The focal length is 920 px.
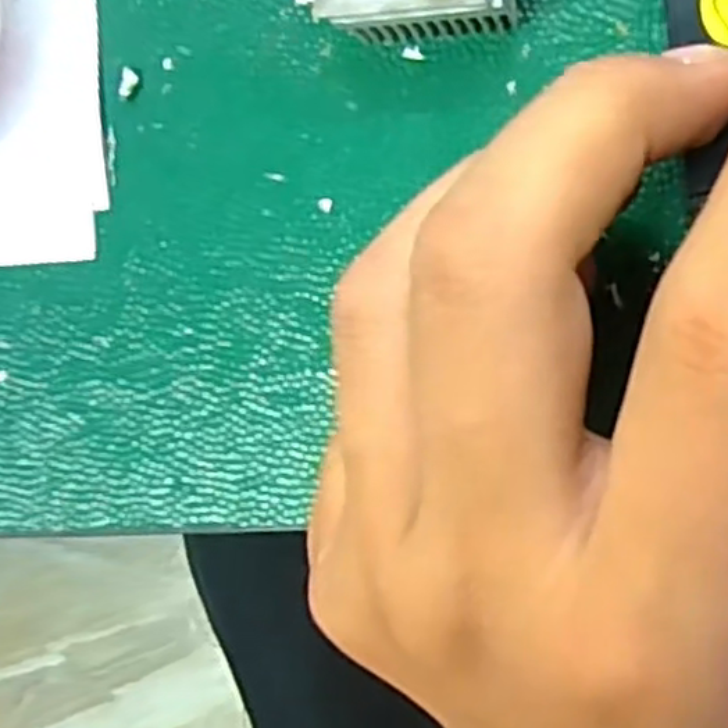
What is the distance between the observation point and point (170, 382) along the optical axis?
0.555ft

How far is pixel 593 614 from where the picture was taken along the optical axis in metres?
0.105

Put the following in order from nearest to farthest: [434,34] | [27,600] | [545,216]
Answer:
1. [545,216]
2. [434,34]
3. [27,600]

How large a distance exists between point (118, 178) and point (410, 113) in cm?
5.3

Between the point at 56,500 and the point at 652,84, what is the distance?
0.125m

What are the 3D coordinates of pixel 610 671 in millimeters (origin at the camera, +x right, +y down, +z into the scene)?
(29, 36, 104)

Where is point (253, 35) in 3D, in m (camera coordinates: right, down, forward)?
(-0.018, -0.057, 0.167)

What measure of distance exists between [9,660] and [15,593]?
0.084 meters

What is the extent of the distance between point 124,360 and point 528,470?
3.55 inches

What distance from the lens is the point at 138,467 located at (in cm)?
17.1

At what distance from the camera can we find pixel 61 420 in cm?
17.5

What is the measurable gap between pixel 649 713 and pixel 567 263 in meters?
0.054

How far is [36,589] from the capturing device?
106.2 centimetres

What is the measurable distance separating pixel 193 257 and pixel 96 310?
0.020 meters

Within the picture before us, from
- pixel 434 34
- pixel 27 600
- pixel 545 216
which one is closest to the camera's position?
pixel 545 216

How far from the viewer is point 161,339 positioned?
0.170 metres

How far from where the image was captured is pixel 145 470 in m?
0.170

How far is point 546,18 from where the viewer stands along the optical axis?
15.0cm

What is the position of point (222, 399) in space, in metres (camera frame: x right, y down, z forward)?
(-0.023, 0.006, 0.166)

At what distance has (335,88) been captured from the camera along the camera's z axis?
0.531 feet

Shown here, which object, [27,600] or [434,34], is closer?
[434,34]

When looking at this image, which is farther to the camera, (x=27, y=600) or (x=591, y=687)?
(x=27, y=600)
